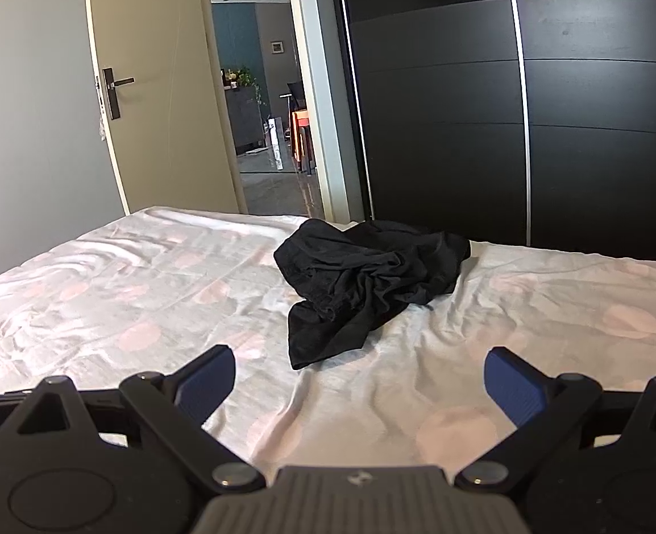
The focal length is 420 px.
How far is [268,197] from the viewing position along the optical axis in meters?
3.497

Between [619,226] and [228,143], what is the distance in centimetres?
202.6

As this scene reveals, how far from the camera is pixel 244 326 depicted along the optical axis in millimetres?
577

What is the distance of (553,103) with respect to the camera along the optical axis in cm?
122.6

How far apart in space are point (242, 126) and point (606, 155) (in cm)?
453.8

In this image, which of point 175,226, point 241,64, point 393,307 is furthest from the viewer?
point 241,64

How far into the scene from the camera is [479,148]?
148.6 centimetres

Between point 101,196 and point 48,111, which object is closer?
point 48,111

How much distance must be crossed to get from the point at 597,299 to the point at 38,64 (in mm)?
2209

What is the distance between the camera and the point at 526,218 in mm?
1476

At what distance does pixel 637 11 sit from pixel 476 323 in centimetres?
123.1

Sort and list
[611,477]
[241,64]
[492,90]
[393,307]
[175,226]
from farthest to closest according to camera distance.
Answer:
1. [241,64]
2. [492,90]
3. [175,226]
4. [393,307]
5. [611,477]

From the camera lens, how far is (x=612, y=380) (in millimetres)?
337

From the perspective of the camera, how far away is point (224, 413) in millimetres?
415

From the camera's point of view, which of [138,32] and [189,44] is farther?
[189,44]

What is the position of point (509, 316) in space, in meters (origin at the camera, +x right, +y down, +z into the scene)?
(0.216, 0.061, 0.479)

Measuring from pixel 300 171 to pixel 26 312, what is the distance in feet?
10.401

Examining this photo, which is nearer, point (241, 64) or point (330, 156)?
point (330, 156)

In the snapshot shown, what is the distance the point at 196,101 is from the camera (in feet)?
6.884

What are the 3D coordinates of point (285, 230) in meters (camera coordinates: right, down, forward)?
(-0.090, -0.075, 0.885)

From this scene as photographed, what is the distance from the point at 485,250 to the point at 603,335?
284 millimetres

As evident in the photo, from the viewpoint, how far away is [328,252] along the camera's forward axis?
637 millimetres

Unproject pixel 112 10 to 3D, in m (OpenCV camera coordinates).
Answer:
(-1.064, -1.199, 1.582)
